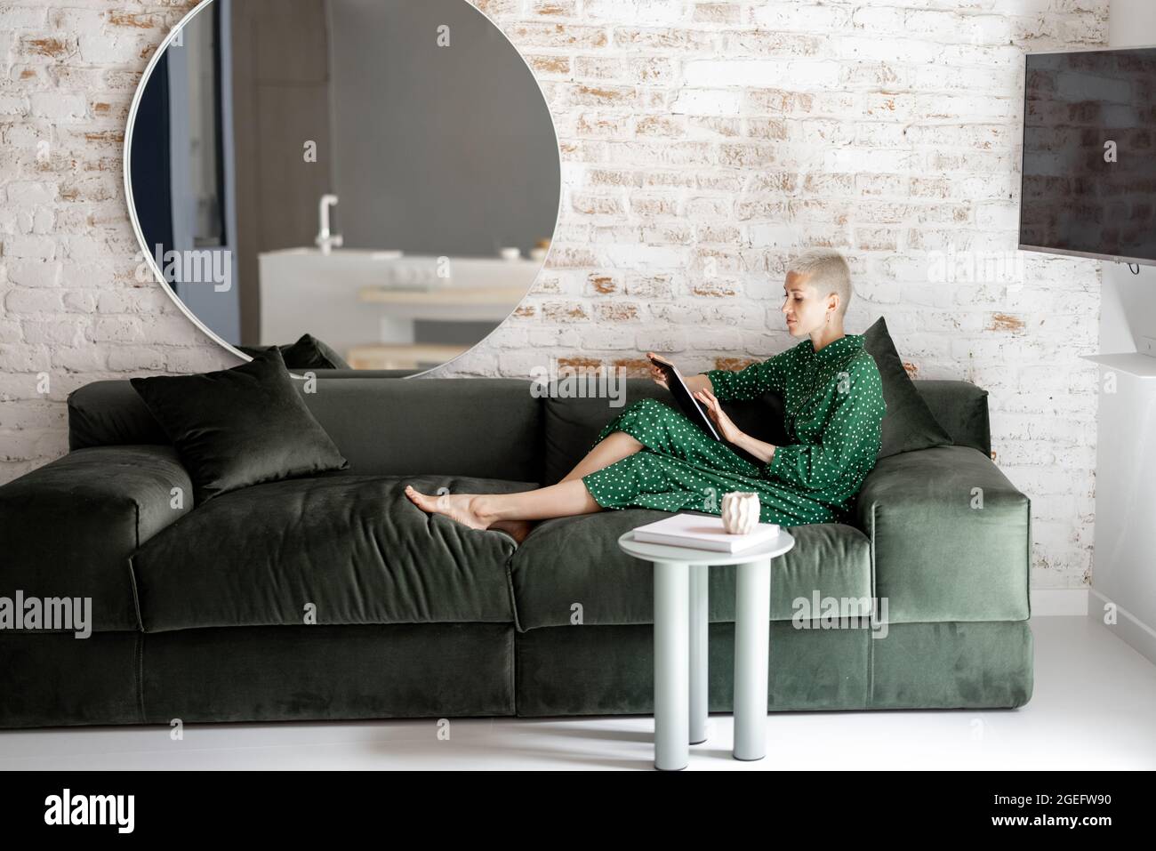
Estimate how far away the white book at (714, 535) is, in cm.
282.8
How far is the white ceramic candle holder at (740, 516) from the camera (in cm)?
278.3
